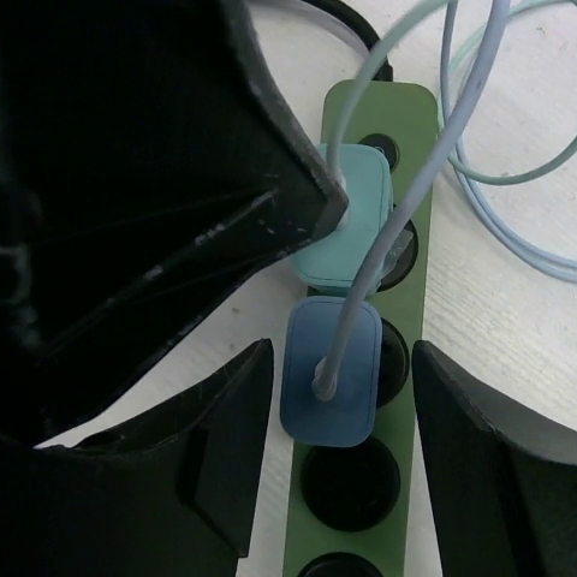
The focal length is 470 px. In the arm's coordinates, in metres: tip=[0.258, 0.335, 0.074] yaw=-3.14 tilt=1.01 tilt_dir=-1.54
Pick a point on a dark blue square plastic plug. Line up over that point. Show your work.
Dark blue square plastic plug: at (335, 400)
Going straight down, the gripper lands at: (341, 352)
Gap right in the image: about -0.001 m
Gap up in the image: about -0.014 m
Image right, in the arm's axes = (cos(yaw), sin(yaw)) = (cos(-3.14), sin(-3.14)) = (-1.000, -0.002)
Image up, in the arm's axes = (-sin(yaw), cos(yaw)) = (0.002, -1.000)
Move = gap right * image right + gap up * image up = -0.001 * (-1.000, -0.002) + (-0.014) * (0.002, -1.000) = (0.001, 0.014) m
New position = tip + move = (0.258, 0.335) + (0.001, 0.014) = (0.259, 0.349) m
Length of the move = sqrt(0.001^2 + 0.014^2) = 0.014 m
Lined up to begin with (within 0.02 m)? 0.014 < 0.02, so yes
